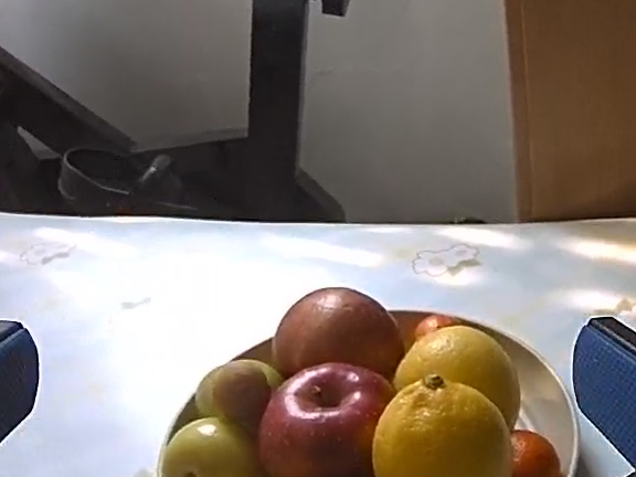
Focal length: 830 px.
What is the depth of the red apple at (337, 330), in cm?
41.8
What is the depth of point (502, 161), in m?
1.242
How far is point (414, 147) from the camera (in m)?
1.254
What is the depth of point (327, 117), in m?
1.261
